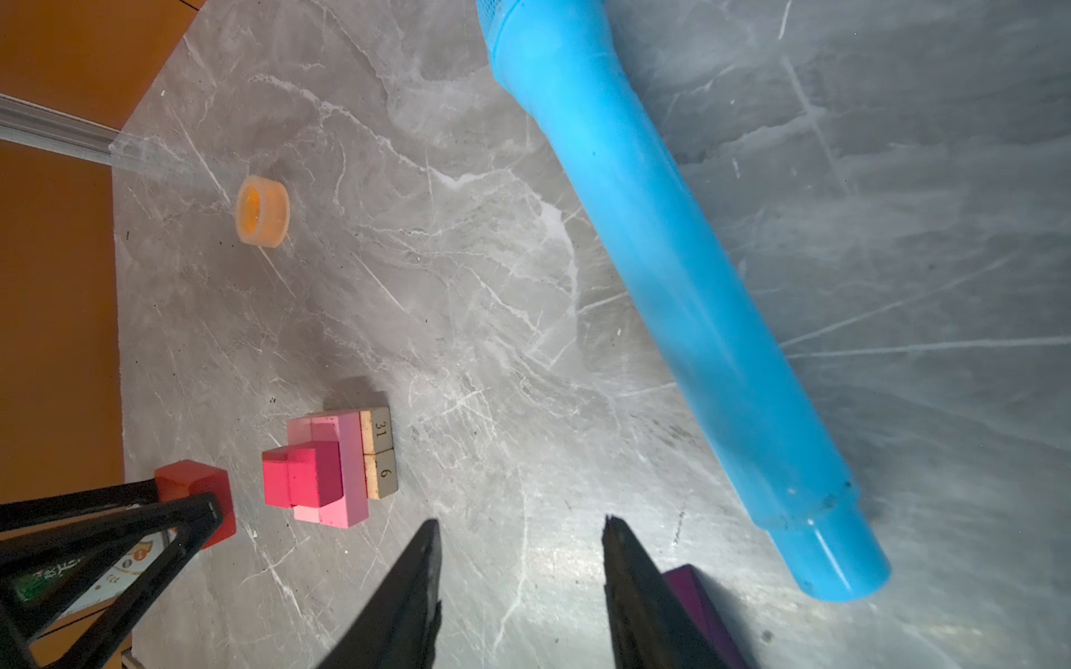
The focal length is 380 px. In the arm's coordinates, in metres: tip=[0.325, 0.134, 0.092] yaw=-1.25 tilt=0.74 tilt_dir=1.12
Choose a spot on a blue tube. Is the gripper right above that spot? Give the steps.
Blue tube: pixel (555, 63)
Spot straight below the gripper: (620, 453)
Error right in the picture ≈ -0.008 m
Error up in the picture ≈ 0.138 m
Picture right, in the arm's axes = (cos(yaw), sin(yaw)) = (cos(-1.25), sin(-1.25)) = (0.315, -0.949)
Picture up, in the arm's axes = (-sin(yaw), cos(yaw)) = (0.949, 0.315)
Move = error right * picture right + error up * picture up = -0.008 * (0.315, -0.949) + 0.138 * (0.949, 0.315) = (0.128, 0.051) m
Target = tip + move = (0.325, 0.134) + (0.128, 0.051) = (0.453, 0.185) m
Length of the move = sqrt(0.128^2 + 0.051^2) = 0.138 m
Lined up (within 0.02 m)? 0.138 >= 0.02, so no
